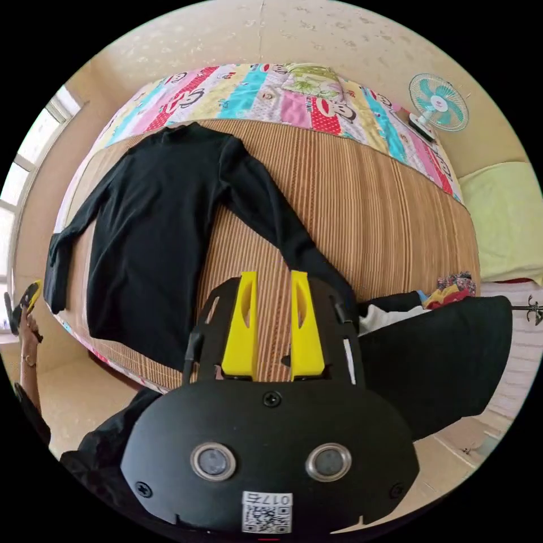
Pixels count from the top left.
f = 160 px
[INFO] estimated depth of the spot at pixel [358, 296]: 30 cm.
